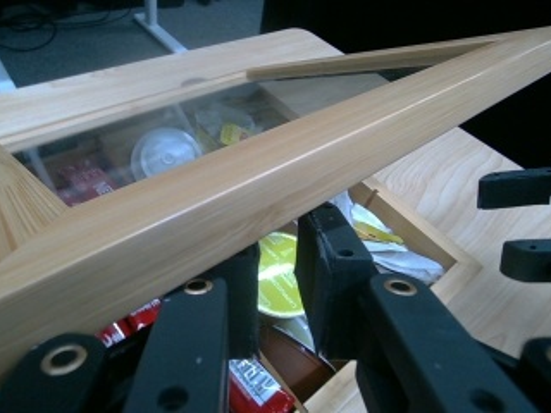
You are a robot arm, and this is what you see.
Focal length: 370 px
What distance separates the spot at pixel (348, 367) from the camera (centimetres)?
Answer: Roughly 18.0 centimetres from the viewpoint.
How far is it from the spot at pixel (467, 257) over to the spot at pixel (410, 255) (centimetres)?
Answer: roughly 3.7 centimetres
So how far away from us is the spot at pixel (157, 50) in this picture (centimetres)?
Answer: 173.3 centimetres from the camera.
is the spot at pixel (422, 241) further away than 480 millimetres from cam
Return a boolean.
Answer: False
